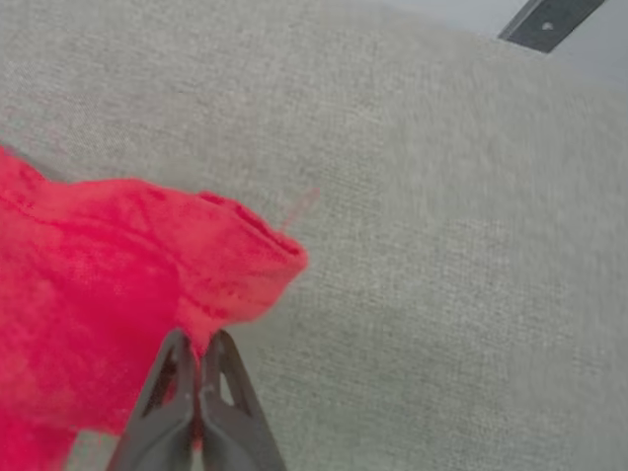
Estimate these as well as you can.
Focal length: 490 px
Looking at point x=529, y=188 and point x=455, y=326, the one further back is point x=529, y=188.
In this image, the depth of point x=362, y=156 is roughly 21.2 cm.
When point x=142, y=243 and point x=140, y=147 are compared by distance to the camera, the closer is point x=142, y=243.
